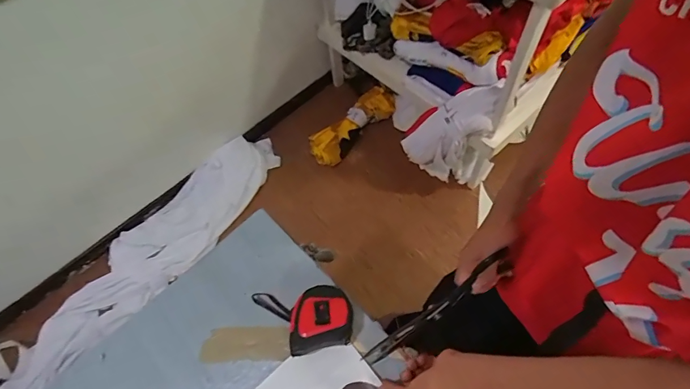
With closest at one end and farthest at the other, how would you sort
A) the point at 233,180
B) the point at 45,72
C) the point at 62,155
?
the point at 45,72 < the point at 62,155 < the point at 233,180

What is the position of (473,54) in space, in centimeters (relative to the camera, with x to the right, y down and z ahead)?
(34.3, -37.3, 108.0)

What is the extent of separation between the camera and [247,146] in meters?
1.555

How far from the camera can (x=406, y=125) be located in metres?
1.585

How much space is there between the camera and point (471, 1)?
107.8 cm

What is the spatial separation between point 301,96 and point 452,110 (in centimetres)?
78.4

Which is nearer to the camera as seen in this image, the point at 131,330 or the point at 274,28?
the point at 131,330

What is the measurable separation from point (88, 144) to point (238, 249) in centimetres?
92.3

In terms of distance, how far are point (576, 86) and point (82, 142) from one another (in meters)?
1.350

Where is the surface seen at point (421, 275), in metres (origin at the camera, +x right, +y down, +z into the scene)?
(0.250, 0.263, 1.315)

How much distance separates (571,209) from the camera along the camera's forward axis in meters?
0.401

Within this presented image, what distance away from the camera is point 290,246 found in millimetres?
657

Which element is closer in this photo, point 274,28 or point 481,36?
point 481,36

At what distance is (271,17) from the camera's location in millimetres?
1324

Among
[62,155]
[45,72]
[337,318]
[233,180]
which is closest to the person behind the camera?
[337,318]

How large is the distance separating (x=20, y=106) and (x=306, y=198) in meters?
0.862

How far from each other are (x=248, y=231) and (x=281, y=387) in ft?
0.804

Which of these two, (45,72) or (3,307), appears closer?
(45,72)

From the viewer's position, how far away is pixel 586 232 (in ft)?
1.305

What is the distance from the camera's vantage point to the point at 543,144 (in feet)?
1.617

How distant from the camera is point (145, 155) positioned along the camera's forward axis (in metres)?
1.446

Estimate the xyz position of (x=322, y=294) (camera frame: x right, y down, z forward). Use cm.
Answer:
(-3.2, 14.3, 57.9)

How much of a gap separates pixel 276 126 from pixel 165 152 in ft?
1.432
